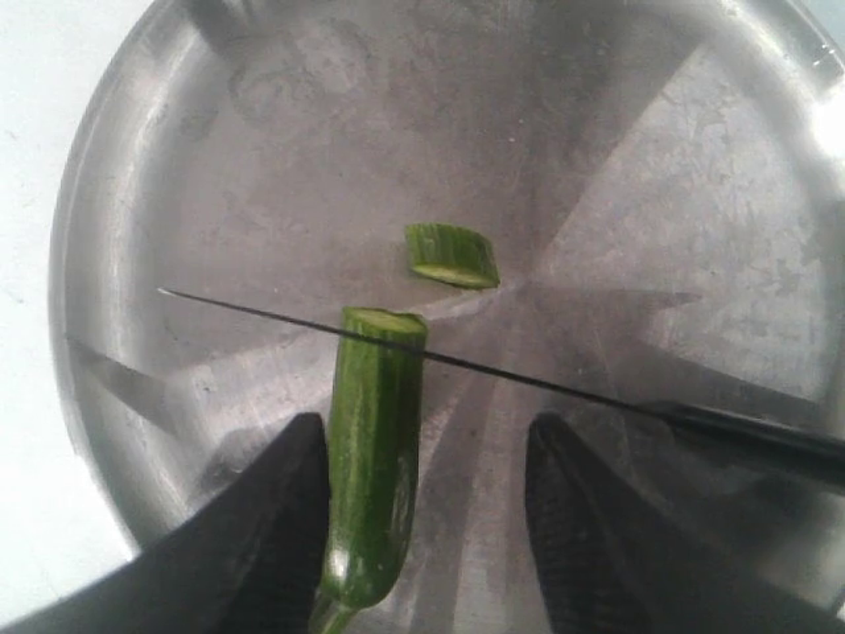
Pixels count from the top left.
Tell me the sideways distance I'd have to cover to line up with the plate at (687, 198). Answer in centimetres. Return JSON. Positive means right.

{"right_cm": 9}

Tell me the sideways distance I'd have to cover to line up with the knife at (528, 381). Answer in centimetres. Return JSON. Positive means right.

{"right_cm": 3}

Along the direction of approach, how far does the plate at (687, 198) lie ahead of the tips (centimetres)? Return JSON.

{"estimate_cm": 11}

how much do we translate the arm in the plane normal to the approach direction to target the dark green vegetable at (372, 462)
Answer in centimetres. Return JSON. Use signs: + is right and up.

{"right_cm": -1, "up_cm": -3}

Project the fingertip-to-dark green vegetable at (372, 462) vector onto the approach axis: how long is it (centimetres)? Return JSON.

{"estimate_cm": 4}

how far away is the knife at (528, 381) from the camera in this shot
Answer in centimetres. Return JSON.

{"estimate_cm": 20}

